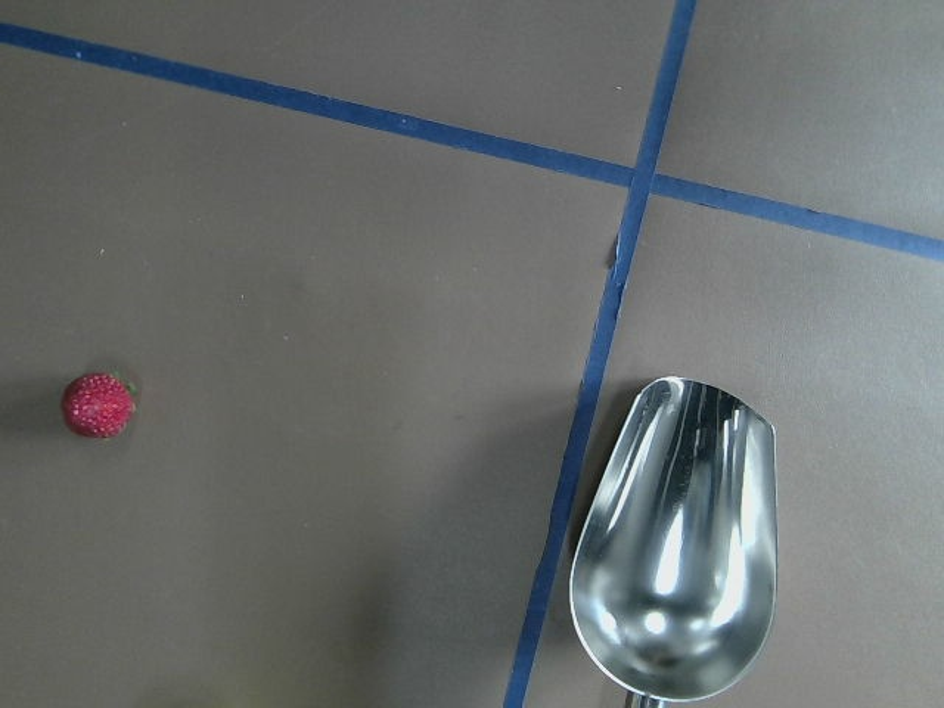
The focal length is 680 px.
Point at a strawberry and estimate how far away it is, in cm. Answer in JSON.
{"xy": [98, 406], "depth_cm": 32.4}
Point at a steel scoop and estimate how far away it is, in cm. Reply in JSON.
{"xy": [677, 567], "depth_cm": 33.2}
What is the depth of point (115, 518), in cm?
35.3
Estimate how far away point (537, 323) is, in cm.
34.7
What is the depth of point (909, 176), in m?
0.343
